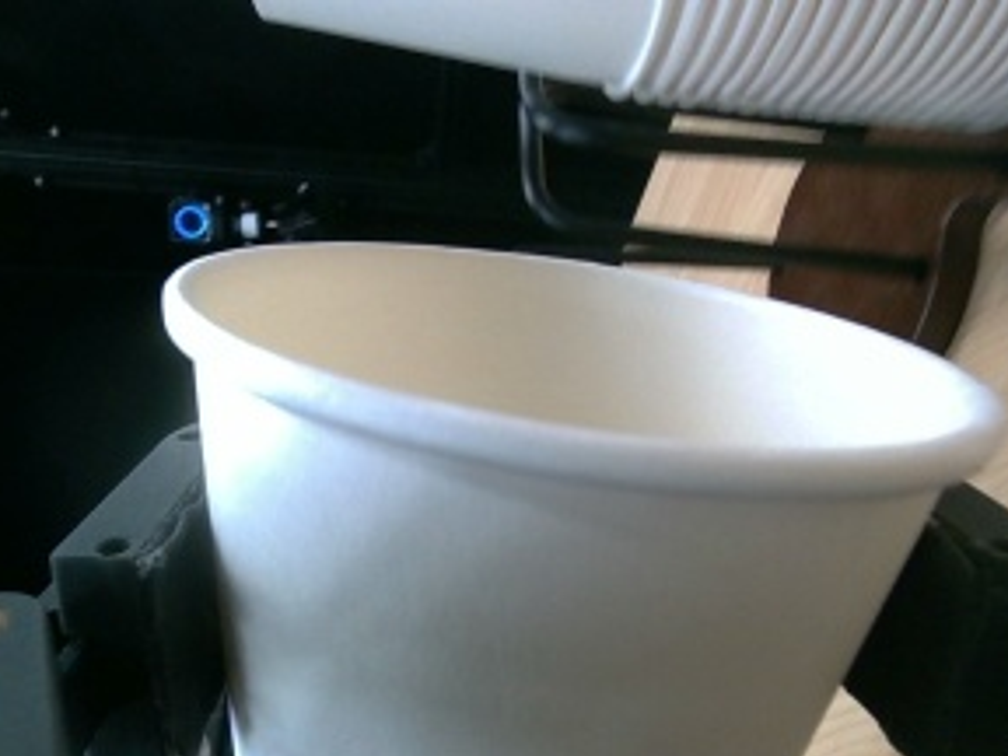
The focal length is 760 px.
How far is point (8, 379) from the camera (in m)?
1.417
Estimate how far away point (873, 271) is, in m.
0.222
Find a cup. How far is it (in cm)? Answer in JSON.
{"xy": [558, 579], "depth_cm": 5.2}
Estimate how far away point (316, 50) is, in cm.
124.9
